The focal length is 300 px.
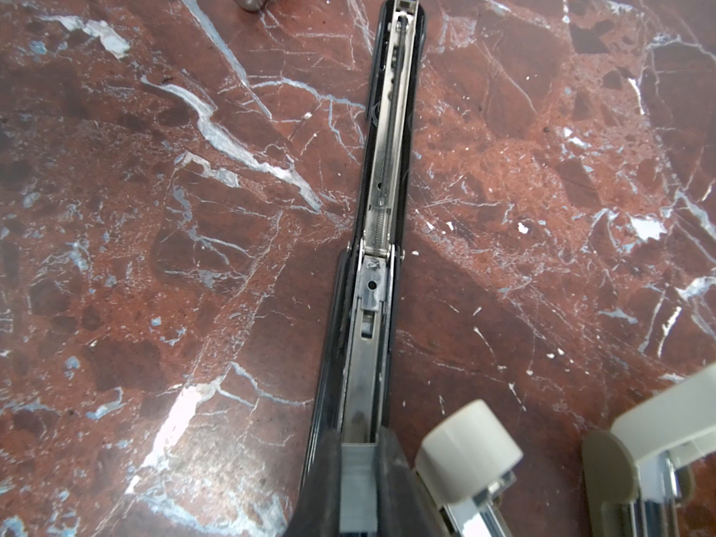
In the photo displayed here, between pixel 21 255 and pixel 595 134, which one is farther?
pixel 595 134

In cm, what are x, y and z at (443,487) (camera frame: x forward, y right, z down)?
(8.0, 2.2, 5.4)

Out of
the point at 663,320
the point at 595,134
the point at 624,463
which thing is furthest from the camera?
the point at 595,134

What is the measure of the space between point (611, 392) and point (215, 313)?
0.668 ft

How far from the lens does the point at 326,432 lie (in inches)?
3.41

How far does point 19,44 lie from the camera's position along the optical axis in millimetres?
173

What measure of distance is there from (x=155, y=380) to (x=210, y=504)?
5.6 cm

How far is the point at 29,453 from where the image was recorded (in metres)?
0.126

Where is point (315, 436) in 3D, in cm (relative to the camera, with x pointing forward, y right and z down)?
(13.6, -1.9, 7.1)

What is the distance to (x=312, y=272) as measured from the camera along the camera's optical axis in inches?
6.15

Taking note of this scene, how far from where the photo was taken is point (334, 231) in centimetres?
16.3

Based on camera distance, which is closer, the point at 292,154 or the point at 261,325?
the point at 261,325

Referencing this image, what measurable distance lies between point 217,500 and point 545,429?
0.154 metres

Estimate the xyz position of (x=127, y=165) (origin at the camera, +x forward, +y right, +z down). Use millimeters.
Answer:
(161, -124, -52)

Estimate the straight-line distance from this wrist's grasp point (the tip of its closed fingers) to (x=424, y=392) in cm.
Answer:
6.3

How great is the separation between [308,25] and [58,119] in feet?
0.499

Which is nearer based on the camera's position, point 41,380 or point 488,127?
point 41,380

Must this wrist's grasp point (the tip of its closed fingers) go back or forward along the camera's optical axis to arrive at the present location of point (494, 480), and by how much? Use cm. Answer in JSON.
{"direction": "back", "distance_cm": 2.1}

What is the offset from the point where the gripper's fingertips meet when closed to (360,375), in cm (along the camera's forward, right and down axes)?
(2.3, 0.3, -1.2)

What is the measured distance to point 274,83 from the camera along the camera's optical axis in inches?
7.16

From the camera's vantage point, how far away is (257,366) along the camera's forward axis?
14.3 cm

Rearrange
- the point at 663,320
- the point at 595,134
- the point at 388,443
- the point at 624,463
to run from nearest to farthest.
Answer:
the point at 388,443 < the point at 624,463 < the point at 663,320 < the point at 595,134

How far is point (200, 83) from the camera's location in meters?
0.177

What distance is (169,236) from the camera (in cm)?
15.4

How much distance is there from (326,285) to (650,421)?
0.143m

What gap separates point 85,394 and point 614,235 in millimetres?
284

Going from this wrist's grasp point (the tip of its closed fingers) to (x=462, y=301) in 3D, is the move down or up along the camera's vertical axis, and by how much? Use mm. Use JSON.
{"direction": "up", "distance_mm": 34}
